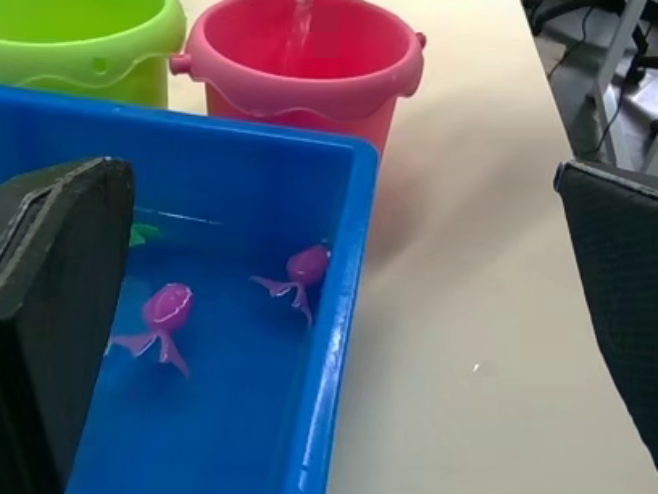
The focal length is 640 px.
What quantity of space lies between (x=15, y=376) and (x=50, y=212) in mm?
18

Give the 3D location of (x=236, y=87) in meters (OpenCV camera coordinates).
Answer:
(-0.040, -0.069, 0.271)

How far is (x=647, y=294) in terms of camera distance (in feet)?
0.248

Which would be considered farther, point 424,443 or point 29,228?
point 424,443

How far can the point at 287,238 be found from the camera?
0.898ft

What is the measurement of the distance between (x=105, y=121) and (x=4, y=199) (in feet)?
0.670

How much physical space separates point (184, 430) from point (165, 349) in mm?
35

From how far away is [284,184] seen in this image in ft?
0.854

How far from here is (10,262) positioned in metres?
0.061

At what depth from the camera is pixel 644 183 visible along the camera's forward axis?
0.079 meters

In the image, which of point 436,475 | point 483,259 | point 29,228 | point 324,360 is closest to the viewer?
point 29,228

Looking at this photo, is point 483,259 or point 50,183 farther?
point 483,259

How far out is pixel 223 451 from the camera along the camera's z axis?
0.213 m

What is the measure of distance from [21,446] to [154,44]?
25.9 centimetres

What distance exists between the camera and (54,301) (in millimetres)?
64

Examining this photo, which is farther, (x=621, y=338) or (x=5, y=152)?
(x=5, y=152)

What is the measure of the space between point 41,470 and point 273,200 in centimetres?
20.3

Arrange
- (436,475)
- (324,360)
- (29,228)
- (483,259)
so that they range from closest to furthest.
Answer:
(29,228) → (324,360) → (436,475) → (483,259)

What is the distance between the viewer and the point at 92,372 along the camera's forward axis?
0.256 ft

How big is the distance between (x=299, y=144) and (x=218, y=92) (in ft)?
0.180

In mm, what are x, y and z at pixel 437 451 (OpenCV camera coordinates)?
(39, 74, 234)

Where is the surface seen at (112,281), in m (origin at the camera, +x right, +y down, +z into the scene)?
(-0.030, 0.005, 0.087)

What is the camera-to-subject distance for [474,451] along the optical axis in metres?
0.235
